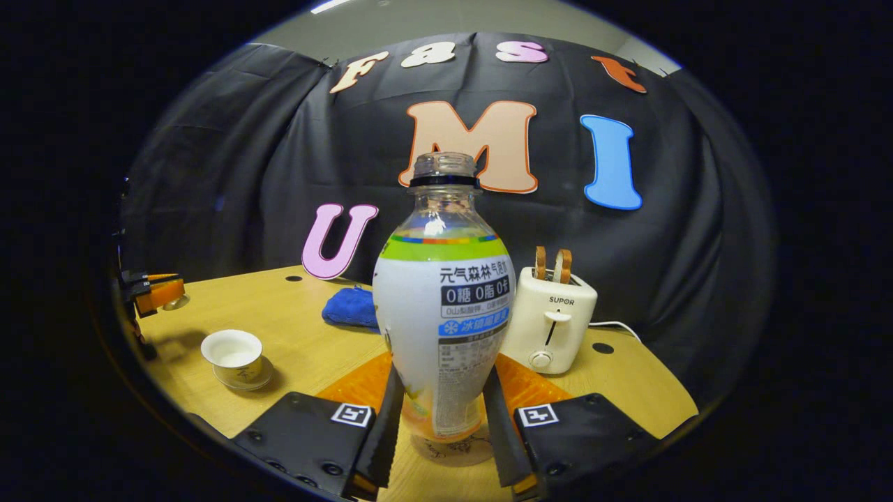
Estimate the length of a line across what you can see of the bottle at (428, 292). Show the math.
Real size: about 5.7 cm
Edges: (373, 278), (509, 313)
Size in pixels = sqrt((509 - 373)^2 + (313 - 278)^2) = 140 px
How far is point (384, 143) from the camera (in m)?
0.687
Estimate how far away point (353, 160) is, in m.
0.758
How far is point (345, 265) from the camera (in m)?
0.721
